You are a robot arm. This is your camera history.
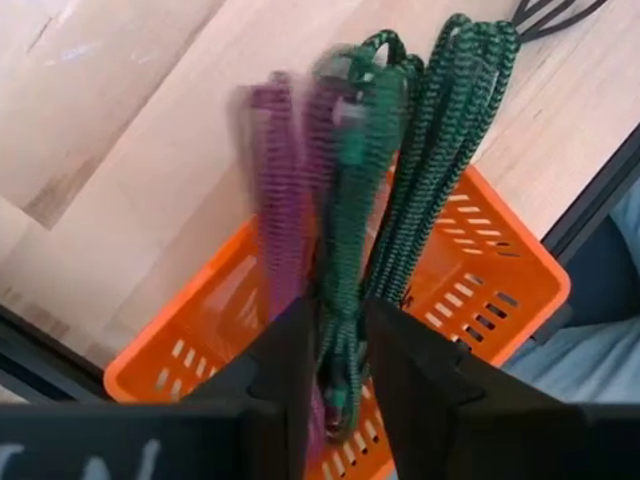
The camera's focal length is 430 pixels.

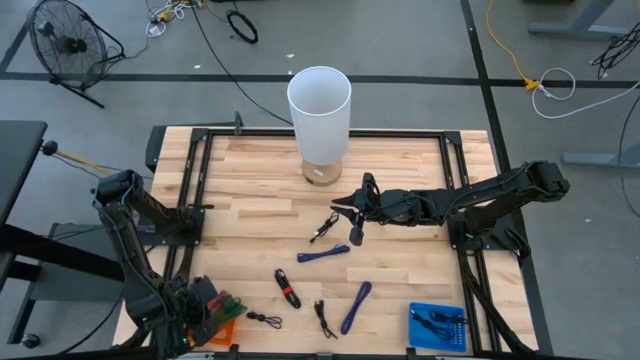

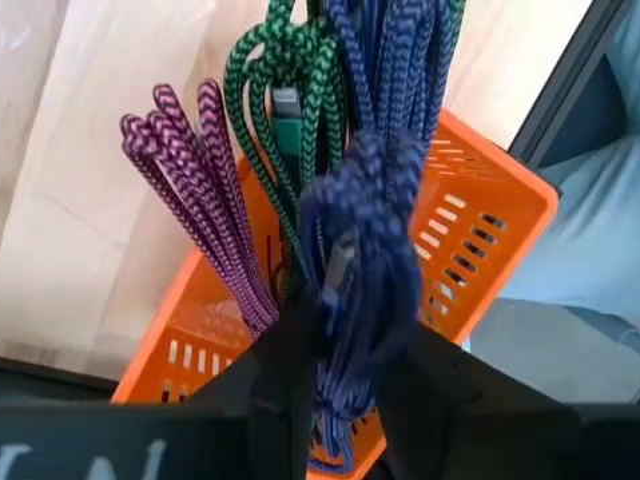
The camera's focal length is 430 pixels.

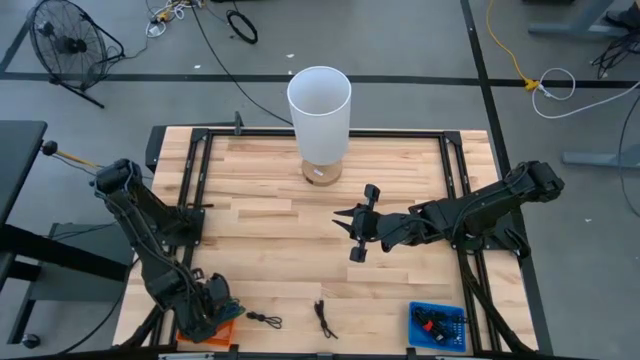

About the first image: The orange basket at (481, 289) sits two hundred two millimetres from the camera.
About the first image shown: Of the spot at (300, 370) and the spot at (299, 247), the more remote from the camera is the spot at (299, 247).
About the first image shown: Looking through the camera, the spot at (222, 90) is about one hundred ninety-nine millimetres away.
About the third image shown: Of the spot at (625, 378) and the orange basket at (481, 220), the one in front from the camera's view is the orange basket at (481, 220).
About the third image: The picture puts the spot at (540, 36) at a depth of two hundred thirteen millimetres.
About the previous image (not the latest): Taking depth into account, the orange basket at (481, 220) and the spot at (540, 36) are one hundred five millimetres apart.
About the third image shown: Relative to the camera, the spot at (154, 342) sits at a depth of one hundred fifty-one millimetres.
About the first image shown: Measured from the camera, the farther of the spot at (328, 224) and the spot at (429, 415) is the spot at (328, 224).
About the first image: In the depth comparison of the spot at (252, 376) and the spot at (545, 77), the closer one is the spot at (252, 376).
